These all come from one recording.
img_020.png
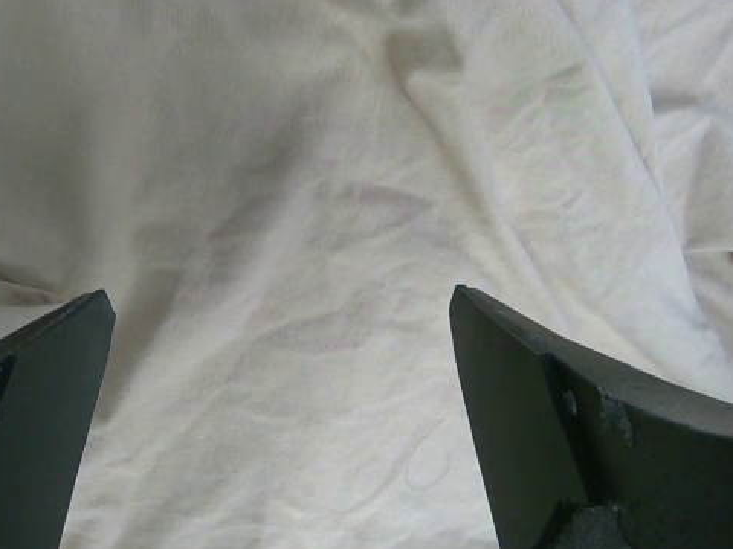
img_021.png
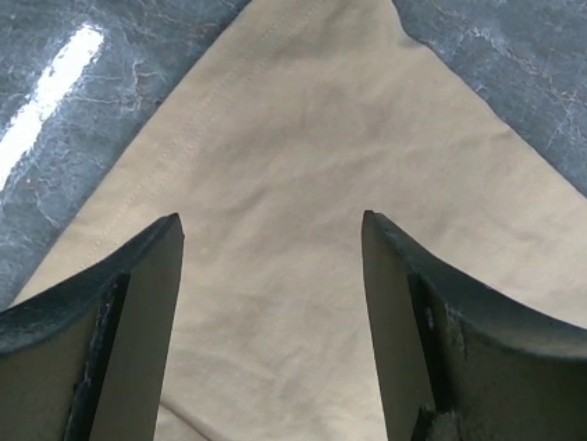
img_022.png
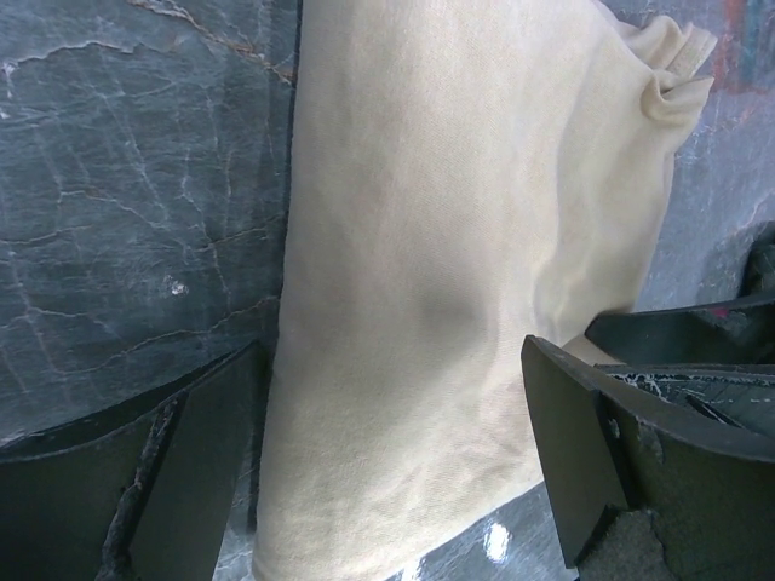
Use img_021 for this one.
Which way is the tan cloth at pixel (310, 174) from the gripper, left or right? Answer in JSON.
{"result": "right"}

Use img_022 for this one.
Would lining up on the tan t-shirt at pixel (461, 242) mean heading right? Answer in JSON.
{"result": true}

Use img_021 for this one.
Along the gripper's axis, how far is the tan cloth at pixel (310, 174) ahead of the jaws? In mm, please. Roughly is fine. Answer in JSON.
{"result_mm": 71}

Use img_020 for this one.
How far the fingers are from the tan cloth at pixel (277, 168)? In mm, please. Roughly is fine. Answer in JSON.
{"result_mm": 49}

